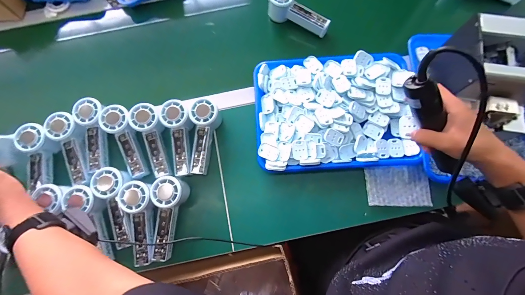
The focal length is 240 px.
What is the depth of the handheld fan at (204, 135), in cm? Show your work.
Endpoints: (203, 98), (205, 175)
Real size ~ 16.1 cm
Size in pixels = sqrt((205 - 203)**2 + (175 - 98)**2) = 77 px
Depth = focal length * real size / size in pixels = 240 * 16.1 / 77 = 50.2 cm
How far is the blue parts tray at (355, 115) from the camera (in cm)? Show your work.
Endpoints: (255, 111), (409, 111)
Real size ~ 32.8 cm
Size in pixels = 409 - 255 = 154 px
Depth = focal length * real size / size in pixels = 240 * 32.8 / 154 = 51.1 cm
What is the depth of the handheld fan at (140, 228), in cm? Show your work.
Endpoints: (129, 181), (149, 264)
Real size ~ 16.2 cm
Size in pixels = sqrt((149 - 129)**2 + (264 - 181)**2) = 85 px
Depth = focal length * real size / size in pixels = 240 * 16.2 / 85 = 45.7 cm
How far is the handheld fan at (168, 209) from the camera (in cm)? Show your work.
Endpoints: (176, 177), (152, 260)
Real size ~ 16.7 cm
Size in pixels = sqrt((176 - 152)**2 + (260 - 177)**2) = 86 px
Depth = focal length * real size / size in pixels = 240 * 16.7 / 86 = 46.6 cm
